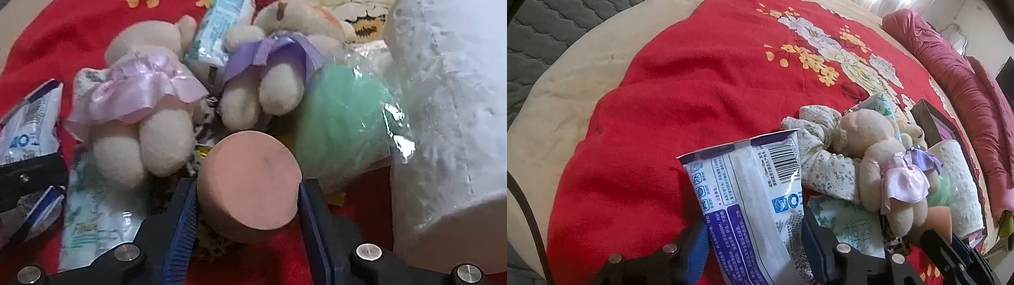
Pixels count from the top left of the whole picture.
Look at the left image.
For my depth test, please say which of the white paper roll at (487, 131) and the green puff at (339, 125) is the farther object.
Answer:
The green puff.
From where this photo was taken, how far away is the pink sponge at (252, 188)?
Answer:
0.111 m.
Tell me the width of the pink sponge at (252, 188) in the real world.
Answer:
0.036 m.
